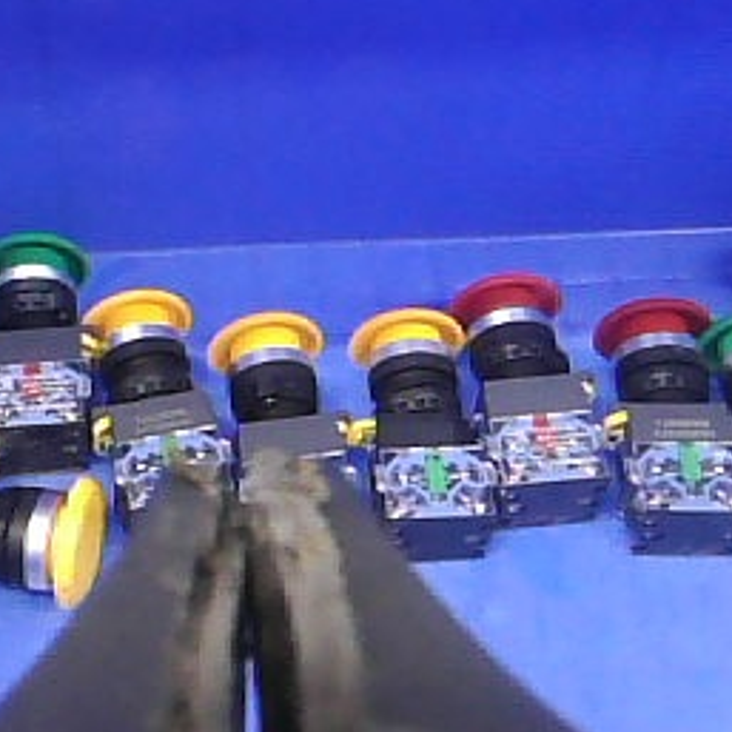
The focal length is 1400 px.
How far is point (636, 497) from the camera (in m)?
0.42
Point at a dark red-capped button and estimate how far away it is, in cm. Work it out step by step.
Pixel: (647, 314)
Edges: (594, 334), (708, 308)
Size in the image = sqrt((708 - 594)^2 + (334 - 308)^2) = 117 px
Real size ≈ 3.7 cm
Distance from the camera = focal length * real size / size in the image = 1400 * 3.7 / 117 = 44.3 cm
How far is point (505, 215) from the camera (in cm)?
51.0
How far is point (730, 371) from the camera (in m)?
0.45
